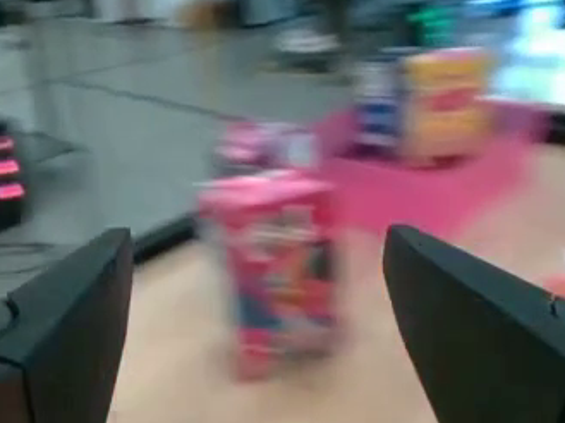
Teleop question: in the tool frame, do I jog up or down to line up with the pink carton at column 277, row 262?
down
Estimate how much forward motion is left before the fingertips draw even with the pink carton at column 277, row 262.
7.8 in
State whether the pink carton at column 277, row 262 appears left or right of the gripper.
right
